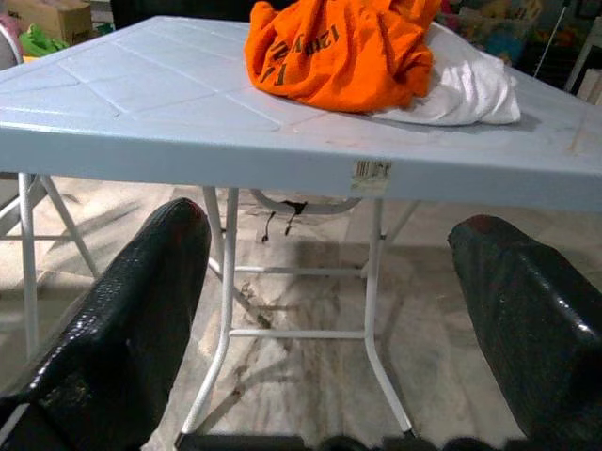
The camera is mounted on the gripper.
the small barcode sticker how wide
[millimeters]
31 mm.

